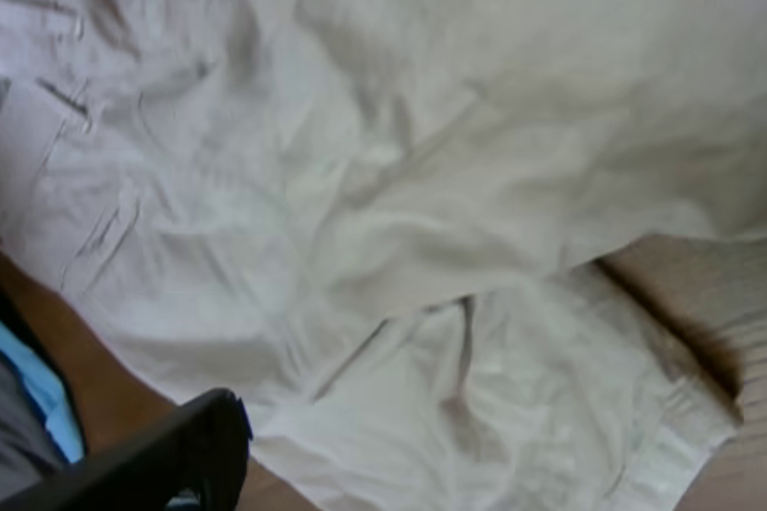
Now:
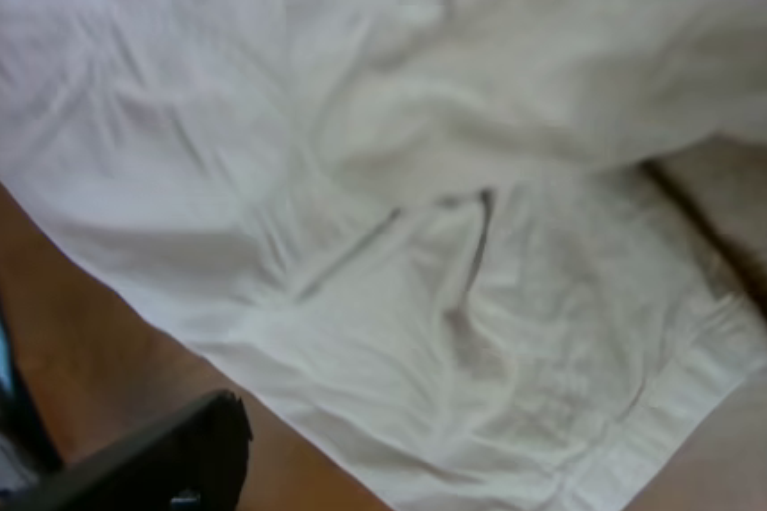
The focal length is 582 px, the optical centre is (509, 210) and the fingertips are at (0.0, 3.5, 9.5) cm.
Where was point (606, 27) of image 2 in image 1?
[537, 154]
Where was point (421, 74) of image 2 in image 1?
[389, 206]
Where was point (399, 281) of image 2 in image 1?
[404, 373]
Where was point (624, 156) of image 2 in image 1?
[566, 262]
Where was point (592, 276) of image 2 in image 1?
[566, 363]
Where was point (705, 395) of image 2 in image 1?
[680, 470]
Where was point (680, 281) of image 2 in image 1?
[638, 365]
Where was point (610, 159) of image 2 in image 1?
[554, 266]
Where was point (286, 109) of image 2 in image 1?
[291, 235]
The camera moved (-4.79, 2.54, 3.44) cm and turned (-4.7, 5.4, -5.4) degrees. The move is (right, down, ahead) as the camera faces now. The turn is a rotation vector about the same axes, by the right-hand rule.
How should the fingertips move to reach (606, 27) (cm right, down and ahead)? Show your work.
Same point in image 1: (537, 154)
Lens distortion: small
Without the rotation = (537, 154) rotated by (4.7, -5.4, 5.4) degrees = (490, 106)
Parallax in x = 490 - 606 = -116 px
Pixels from centre = 490 - 509 = -19 px
Depth = (focal length * move right - pixels from centre * move ahead) / parallax = (582 * (-4.79) - (-19) * 3.44) / (-116) = (-2787.78 - (-65.36)) / (-116) = -2722.42 / (-116) = 23.5 cm
Right of the camera = (x - centre x) * depth / focal length = (606 - 509) * 23.5 / 582 = 3.9 cm
Down from the camera = (y - centre y) * depth / focal length = (27 - 210) * 23.5 / 582 = -7.4 cm
Offset = (right, down, depth) - fingertips = (3.9, -7.4, 23.5) - (0.0, 3.5, 9.5) = (3.9, -10.9, 14.0) cm
If I closed now, would that point be between the fingertips? no
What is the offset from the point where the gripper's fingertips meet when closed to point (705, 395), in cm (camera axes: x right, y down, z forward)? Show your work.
Same point in image 1: (680, 470)
Lens distortion: small
Without the rotation = (680, 470) rotated by (4.7, -5.4, 5.4) degrees = (596, 422)
Parallax in x = 596 - 705 = -109 px
Pixels from centre = 596 - 509 = 87 px
Depth = (focal length * move right - pixels from centre * move ahead) / parallax = (582 * (-4.79) - 87 * 3.44) / (-109) = (-2787.78 - 299.28) / (-109) = -3087.06 / (-109) = 28.3 cm
Right of the camera = (x - centre x) * depth / focal length = (705 - 509) * 28.3 / 582 = 9.5 cm
Down from the camera = (y - centre y) * depth / focal length = (395 - 210) * 28.3 / 582 = 9.0 cm
Offset = (right, down, depth) - fingertips = (9.5, 9.0, 28.3) - (0.0, 3.5, 9.5) = (9.5, 5.5, 18.8) cm
If I closed now, would that point be between the fingertips? no
